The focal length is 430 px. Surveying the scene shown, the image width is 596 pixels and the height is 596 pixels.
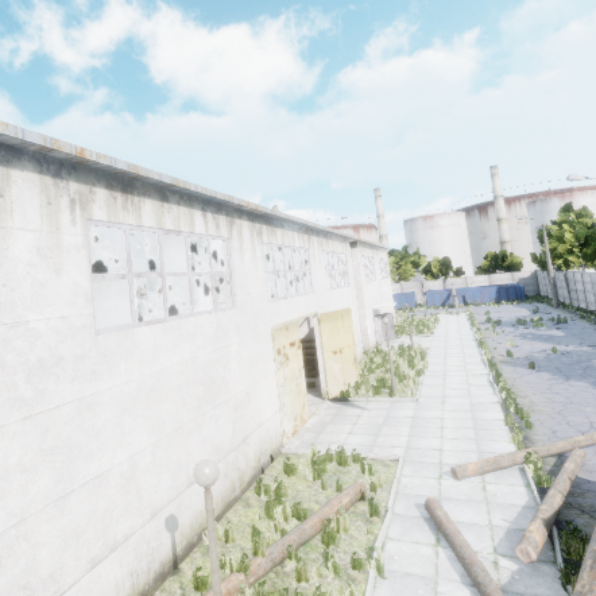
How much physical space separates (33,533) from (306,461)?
28.0ft

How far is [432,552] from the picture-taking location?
9.39 metres

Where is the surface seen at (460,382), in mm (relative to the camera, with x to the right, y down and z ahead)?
(7495, 3837, 22121)

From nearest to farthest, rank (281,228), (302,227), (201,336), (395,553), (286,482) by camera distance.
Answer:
1. (395,553)
2. (201,336)
3. (286,482)
4. (281,228)
5. (302,227)

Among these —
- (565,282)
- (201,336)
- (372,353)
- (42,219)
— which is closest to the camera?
(42,219)

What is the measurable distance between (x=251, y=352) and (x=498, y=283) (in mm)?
61544

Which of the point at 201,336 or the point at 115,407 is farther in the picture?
the point at 201,336

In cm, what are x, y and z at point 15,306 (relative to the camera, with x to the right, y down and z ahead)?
(-411, 13, 585)

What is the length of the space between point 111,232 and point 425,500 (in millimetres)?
15960

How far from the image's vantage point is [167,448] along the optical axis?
9.09m

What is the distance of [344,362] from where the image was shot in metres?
21.5

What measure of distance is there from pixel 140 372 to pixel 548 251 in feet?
169

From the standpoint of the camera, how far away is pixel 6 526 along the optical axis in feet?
18.6

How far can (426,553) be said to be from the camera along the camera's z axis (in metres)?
9.35

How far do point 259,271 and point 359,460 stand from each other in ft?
21.2

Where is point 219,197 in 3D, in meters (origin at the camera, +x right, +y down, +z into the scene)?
(-2.15, -2.72, 11.22)

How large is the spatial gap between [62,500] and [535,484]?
424 inches

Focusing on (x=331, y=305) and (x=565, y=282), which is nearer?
(x=331, y=305)

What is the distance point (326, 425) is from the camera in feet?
56.6

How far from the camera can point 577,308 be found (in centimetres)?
4472

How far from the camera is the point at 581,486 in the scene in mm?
11696

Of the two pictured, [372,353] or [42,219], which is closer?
[42,219]

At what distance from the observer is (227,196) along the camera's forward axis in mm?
11680
